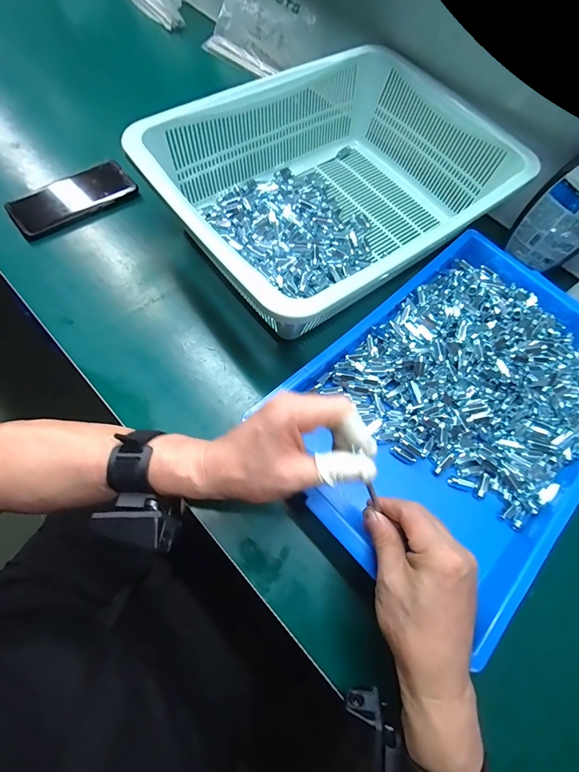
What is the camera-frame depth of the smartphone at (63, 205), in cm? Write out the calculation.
Edge pixels: (14, 224), (126, 173)
True span across the line of sight ≈ 17.3 cm
Span in the image = √((126 − 14)² + (224 − 173)²) = 123 px
Focal length ≈ 350 px
Depth = focal length × true span ÷ span in the image = 350 × 17.3 ÷ 123 = 49.2 cm
